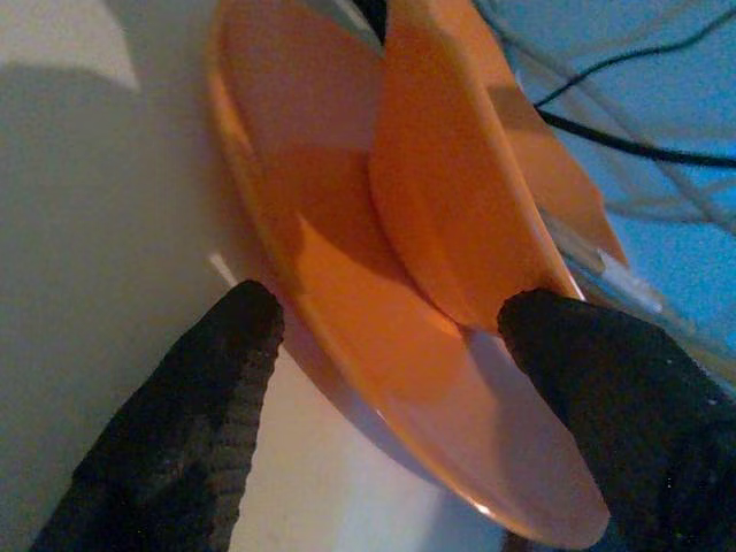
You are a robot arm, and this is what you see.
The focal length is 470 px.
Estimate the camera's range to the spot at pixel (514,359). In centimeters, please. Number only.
9.7
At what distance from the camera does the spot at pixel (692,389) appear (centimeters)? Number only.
6.1
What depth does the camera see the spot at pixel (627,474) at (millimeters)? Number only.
64
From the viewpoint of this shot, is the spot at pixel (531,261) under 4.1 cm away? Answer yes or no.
no
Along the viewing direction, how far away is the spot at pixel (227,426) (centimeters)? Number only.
6.7
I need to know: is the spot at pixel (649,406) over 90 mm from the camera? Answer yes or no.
no
